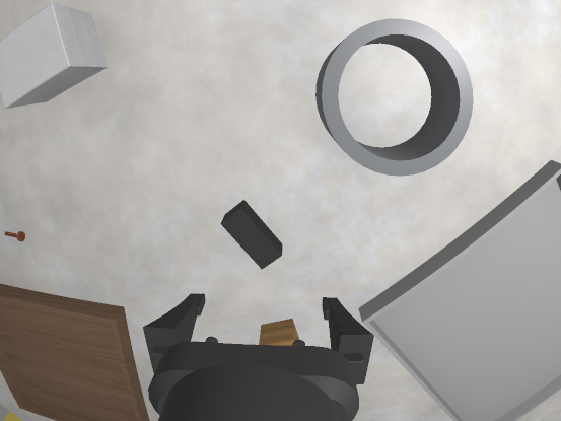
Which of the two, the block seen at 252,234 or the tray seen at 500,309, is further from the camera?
I'd go with the tray.
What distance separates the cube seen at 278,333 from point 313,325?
The distance is about 36 millimetres.
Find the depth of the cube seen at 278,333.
289 millimetres.
